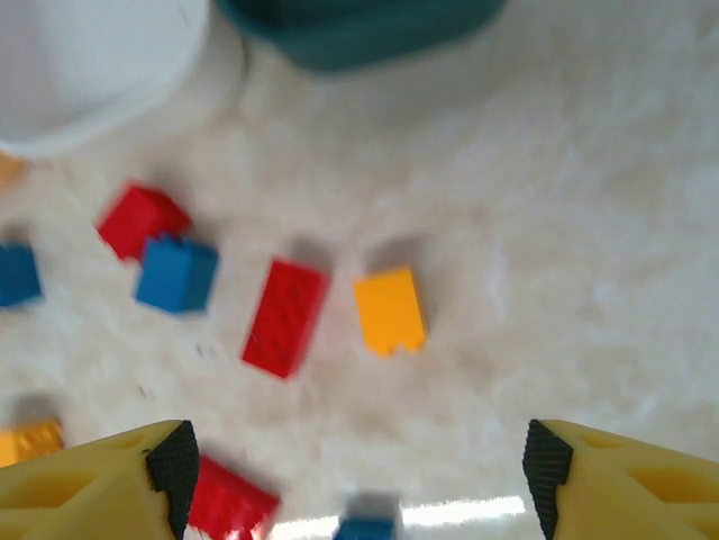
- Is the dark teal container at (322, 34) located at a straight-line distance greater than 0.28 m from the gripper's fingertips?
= No
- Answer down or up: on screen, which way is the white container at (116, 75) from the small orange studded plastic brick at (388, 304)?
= up
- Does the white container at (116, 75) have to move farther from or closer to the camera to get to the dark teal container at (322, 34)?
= closer
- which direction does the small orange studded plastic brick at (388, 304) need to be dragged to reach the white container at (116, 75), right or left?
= left
